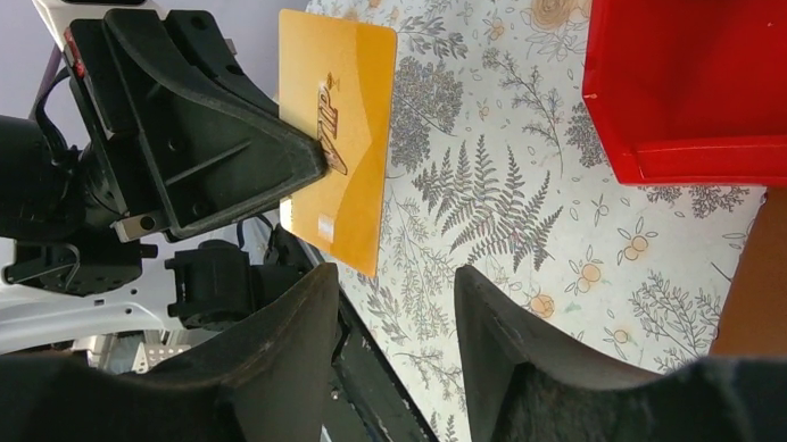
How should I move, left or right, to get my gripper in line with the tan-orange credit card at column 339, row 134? left
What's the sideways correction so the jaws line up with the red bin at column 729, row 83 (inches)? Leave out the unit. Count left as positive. -7.2
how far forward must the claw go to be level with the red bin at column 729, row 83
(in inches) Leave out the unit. 5.7
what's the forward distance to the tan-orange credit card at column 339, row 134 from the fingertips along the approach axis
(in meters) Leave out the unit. 0.044
